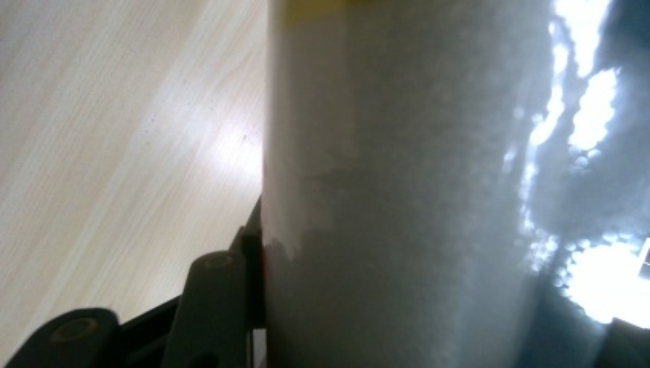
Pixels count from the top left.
Operator: i need the depth for the spot at pixel (78, 46)
A) 6.4 inches
B) 12.2 inches
Robot: A)
Operator: Calculate the distance from the spot at pixel (247, 115) to the spot at pixel (183, 95).
A) 1.7 inches
B) 0.6 inches
C) 1.0 inches
D) 3.0 inches
Robot: D)
Operator: If you measured from the camera, how much farther would the spot at pixel (183, 95) be than the spot at pixel (54, 146)?
A) 2.5 inches
B) 4.1 inches
C) 11.3 inches
D) 6.8 inches
Robot: A)
Operator: Say the depth of the spot at pixel (129, 83).
A) 7.7 inches
B) 16.3 inches
C) 3.6 inches
Robot: A)
Operator: which is nearer, the spot at pixel (212, 103) or the spot at pixel (106, 98)
A) the spot at pixel (212, 103)
B) the spot at pixel (106, 98)
Robot: B)
Operator: Depth estimate for the spot at pixel (247, 115), please.
A) 5.5 inches
B) 1.2 inches
C) 2.5 inches
D) 12.0 inches
Robot: D)
Operator: I need the actual distance from the spot at pixel (212, 103) to the spot at pixel (78, 46), not the on-screen one.
A) 6.7 inches
B) 4.0 inches
Robot: B)
